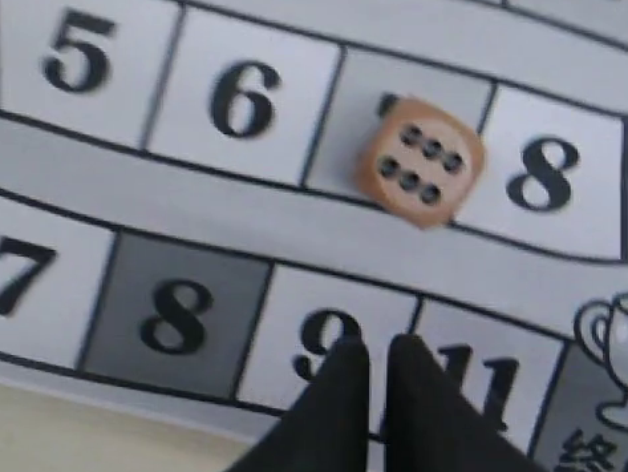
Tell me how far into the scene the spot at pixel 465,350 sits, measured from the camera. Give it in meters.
Approximately 0.20 meters.
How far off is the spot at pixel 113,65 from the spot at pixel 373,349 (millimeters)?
That's roughly 115 millimeters.
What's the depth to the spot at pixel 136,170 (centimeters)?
Depth: 20 centimeters.
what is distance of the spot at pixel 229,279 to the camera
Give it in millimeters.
Approximately 202 millimeters.
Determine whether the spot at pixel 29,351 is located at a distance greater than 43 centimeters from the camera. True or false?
false
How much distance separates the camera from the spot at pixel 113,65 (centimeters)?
Depth: 20 centimeters.
